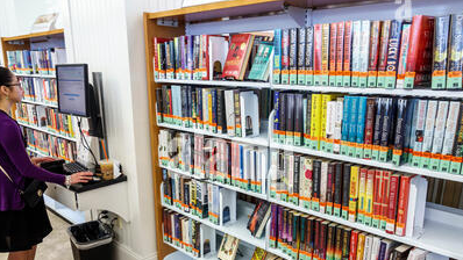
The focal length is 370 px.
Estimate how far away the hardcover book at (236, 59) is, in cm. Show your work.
Opposite edges: (243, 33), (232, 79)
True span ~ 26.6 cm
Span in pixels = sqrt((243 - 232)**2 + (79 - 33)**2) = 47 px
Distance from the camera = focal length * true span / span in pixels = 370 * 26.6 / 47 = 209.4 cm
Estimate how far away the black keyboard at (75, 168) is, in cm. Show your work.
Opposite edges: (64, 170), (86, 167)
True span ~ 16.6 cm
Span in pixels = sqrt((86 - 64)**2 + (170 - 167)**2) = 22 px
Distance from the camera = focal length * true span / span in pixels = 370 * 16.6 / 22 = 279.2 cm
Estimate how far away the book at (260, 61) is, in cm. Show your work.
Opposite edges: (265, 41), (257, 81)
True span ~ 21.5 cm
Span in pixels = sqrt((265 - 257)**2 + (81 - 41)**2) = 41 px
Distance from the camera = focal length * true span / span in pixels = 370 * 21.5 / 41 = 194.0 cm
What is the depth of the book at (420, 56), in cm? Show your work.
Opposite edges: (422, 14), (416, 88)
True span ~ 28.0 cm
Span in pixels = sqrt((422 - 416)**2 + (88 - 14)**2) = 74 px
Distance from the camera = focal length * true span / span in pixels = 370 * 28.0 / 74 = 140.0 cm
